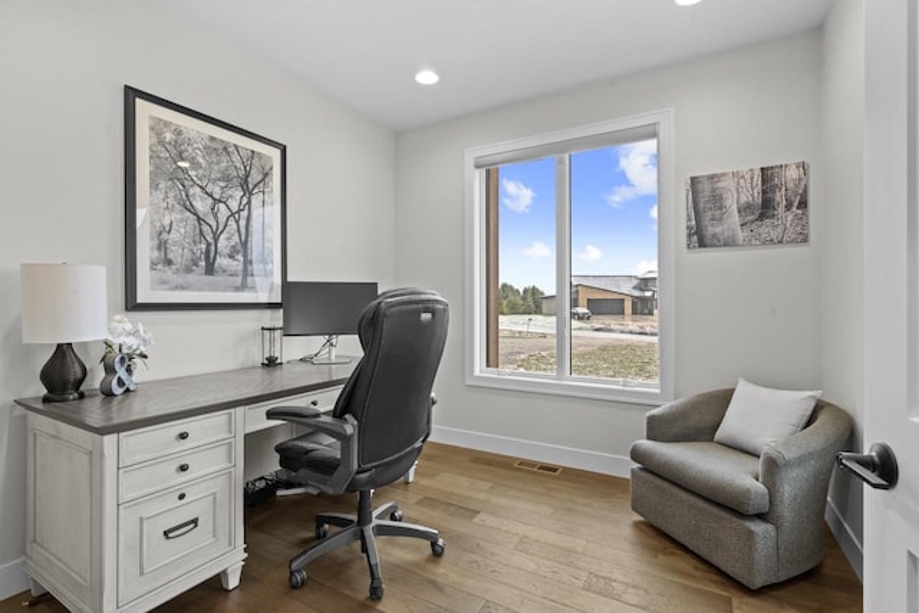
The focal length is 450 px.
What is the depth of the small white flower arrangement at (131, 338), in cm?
200.4
